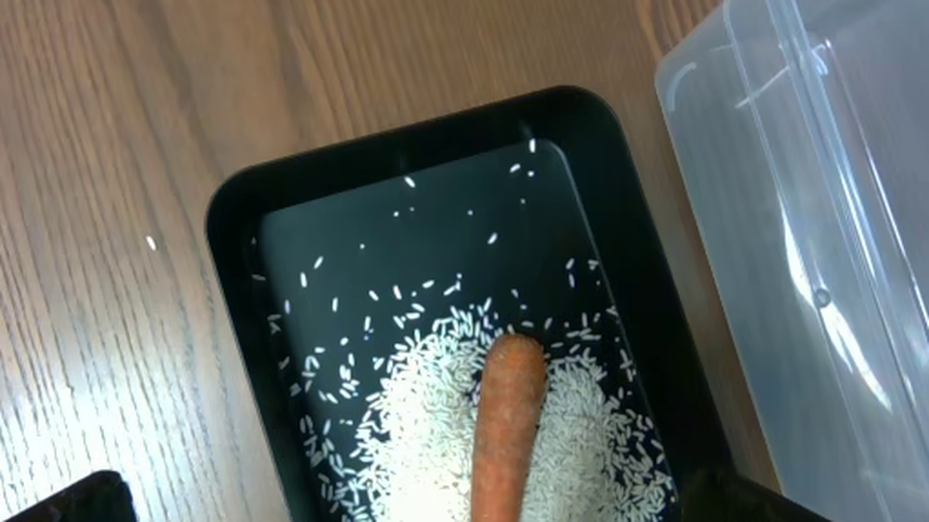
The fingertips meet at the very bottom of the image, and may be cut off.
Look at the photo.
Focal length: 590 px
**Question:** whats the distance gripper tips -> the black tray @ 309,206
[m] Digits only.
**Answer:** 0.204

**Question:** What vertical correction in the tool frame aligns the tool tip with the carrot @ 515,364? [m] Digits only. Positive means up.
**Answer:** -0.070

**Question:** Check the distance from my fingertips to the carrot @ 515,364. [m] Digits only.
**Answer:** 0.171

